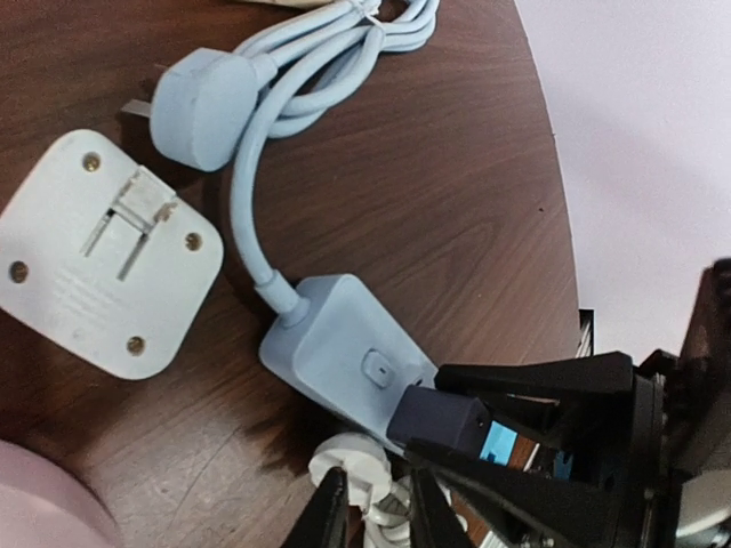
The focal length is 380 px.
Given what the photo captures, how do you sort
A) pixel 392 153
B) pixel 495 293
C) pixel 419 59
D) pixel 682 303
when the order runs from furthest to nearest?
pixel 682 303, pixel 495 293, pixel 419 59, pixel 392 153

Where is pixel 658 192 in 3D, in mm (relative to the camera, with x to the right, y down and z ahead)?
(405, -133, 437)

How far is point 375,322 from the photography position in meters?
0.151

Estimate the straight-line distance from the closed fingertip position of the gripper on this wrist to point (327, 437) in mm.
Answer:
80

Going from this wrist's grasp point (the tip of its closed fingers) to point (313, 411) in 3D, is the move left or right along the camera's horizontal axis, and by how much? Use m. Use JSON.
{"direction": "left", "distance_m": 0.028}

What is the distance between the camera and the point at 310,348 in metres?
0.127

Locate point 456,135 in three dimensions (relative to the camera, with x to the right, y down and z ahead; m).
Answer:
(0.057, -0.106, 0.253)

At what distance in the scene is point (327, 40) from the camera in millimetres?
135

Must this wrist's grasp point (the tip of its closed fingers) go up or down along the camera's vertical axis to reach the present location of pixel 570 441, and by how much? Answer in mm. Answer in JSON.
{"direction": "down", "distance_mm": 20}

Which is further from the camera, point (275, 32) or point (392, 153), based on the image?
point (392, 153)

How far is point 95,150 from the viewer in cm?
8.3

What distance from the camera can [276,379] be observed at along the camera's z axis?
0.488 ft

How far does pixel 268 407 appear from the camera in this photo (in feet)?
0.478

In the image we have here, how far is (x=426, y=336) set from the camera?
0.225 m

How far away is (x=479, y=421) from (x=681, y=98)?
519 mm

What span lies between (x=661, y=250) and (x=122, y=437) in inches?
25.26

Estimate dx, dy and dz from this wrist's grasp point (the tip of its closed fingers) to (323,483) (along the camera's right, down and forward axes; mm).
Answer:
(-13, -6, -11)

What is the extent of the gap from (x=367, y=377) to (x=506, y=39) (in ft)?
1.280

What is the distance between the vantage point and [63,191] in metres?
0.077

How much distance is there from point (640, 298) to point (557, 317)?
0.713 feet

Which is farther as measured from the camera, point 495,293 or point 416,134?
point 495,293

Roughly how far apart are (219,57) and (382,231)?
0.400 ft

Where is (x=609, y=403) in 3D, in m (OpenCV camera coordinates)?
(0.090, 0.045, 0.125)

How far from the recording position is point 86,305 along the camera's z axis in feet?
0.272

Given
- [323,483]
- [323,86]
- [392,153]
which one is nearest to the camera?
[323,483]

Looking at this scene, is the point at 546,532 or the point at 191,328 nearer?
the point at 546,532

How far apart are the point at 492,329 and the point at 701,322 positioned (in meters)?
0.218
